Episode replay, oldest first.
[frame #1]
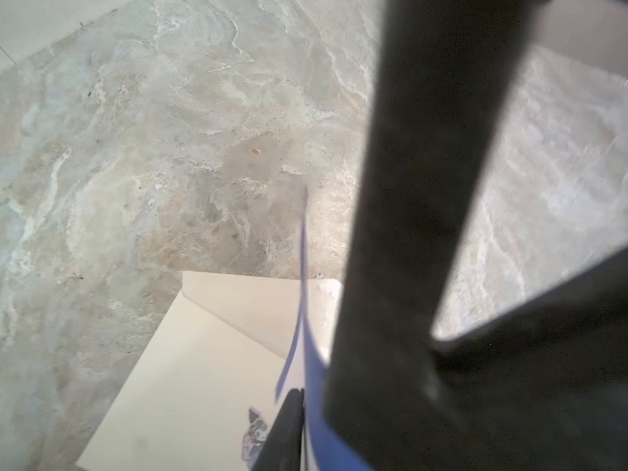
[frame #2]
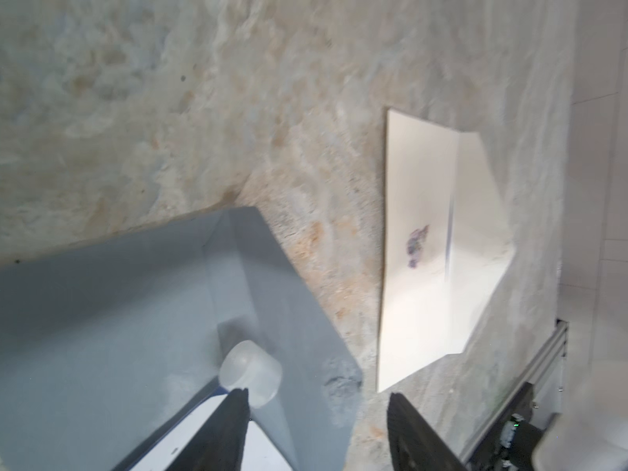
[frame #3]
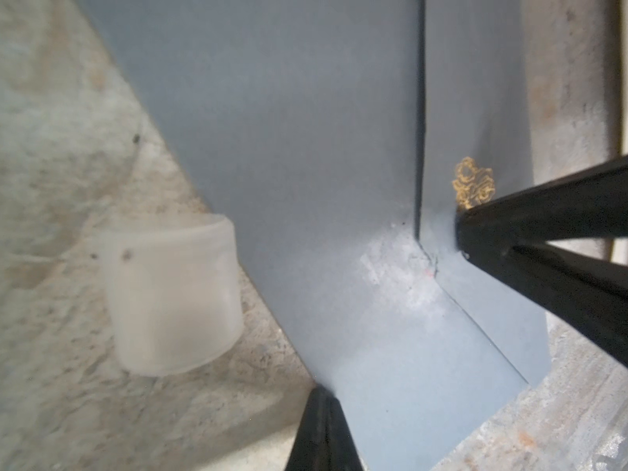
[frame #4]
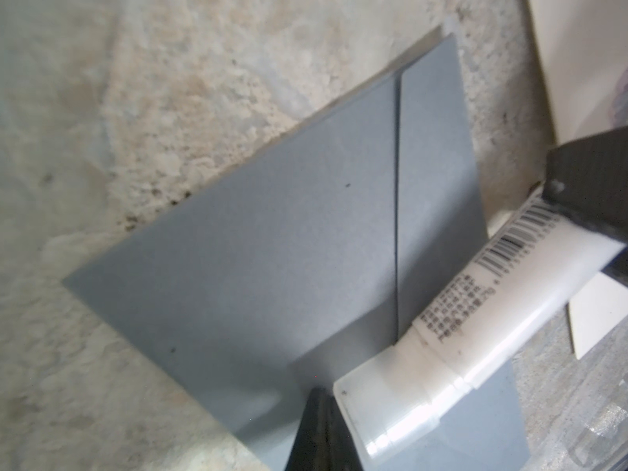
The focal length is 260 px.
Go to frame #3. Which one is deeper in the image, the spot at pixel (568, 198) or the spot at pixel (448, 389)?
The spot at pixel (448, 389) is farther.
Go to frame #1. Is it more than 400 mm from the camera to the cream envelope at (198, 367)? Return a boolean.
False
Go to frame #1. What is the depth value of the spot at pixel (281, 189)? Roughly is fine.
Around 244 mm.
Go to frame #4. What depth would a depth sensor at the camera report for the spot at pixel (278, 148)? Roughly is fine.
68 mm from the camera.
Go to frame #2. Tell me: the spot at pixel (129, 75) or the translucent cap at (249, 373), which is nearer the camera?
The spot at pixel (129, 75) is nearer.
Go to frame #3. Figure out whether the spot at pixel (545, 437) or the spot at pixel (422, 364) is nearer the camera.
Closer: the spot at pixel (422, 364)
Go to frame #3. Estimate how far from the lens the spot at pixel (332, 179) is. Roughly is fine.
About 77 mm from the camera.
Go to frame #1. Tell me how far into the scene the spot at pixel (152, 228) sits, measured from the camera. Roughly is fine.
Around 228 mm.
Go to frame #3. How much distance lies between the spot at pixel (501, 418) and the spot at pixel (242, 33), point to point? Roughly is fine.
Best guess: 196 mm.
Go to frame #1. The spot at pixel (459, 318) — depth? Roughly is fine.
About 193 mm.
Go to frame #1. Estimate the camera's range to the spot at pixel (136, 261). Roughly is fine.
214 mm from the camera.
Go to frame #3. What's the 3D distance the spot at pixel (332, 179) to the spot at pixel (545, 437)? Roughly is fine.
About 217 mm, straight-line.
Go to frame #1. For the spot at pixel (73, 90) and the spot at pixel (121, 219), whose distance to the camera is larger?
the spot at pixel (73, 90)
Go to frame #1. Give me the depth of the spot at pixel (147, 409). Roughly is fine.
168 mm, roughly.
